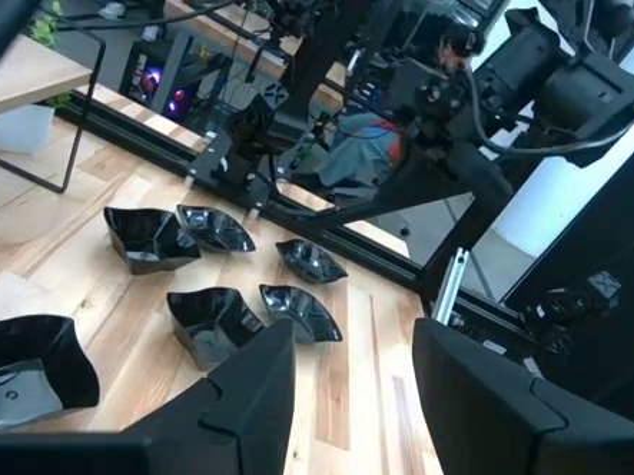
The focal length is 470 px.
For pointing straight at the black plate at 15,369, is the needed shift up or down in the camera frame?
down
Is the glossy wavy-edged plate at 291,302 on the gripper's right or left side?
left
Which way must you shift to be aligned with the black plate at 15,369: left or right?
left
What is the depth gap between the gripper fingertips and the glossy wavy-edged plate at 291,302, along the approach direction only? No need to be exact. Spell it out.
thirty-eight centimetres
Measured only along the gripper's pointing direction, how far away from the fingertips is the black plate at 15,369? No need to be exact. Spell it out.
nineteen centimetres
